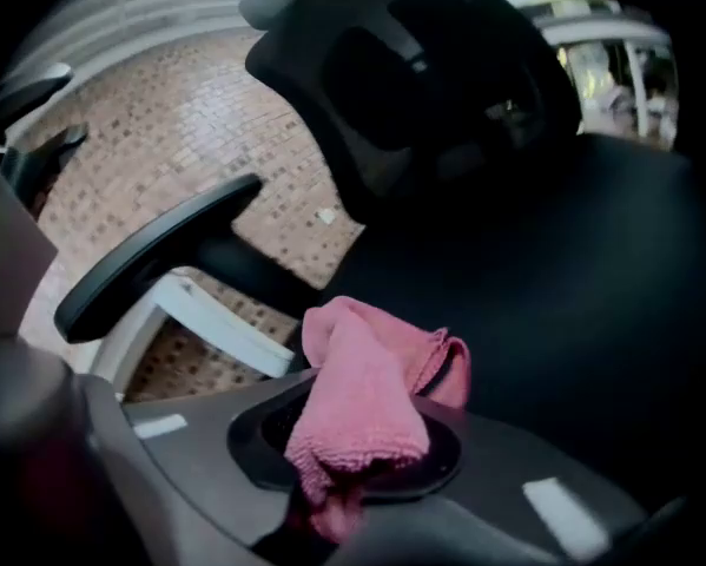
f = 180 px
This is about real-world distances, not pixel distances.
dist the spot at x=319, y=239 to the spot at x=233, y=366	88.8 centimetres
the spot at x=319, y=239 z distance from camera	111.8 centimetres
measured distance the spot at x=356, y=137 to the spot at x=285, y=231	81.8 centimetres
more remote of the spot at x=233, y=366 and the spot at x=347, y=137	the spot at x=233, y=366
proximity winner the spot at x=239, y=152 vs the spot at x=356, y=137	the spot at x=356, y=137
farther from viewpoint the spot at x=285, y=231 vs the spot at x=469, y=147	the spot at x=285, y=231
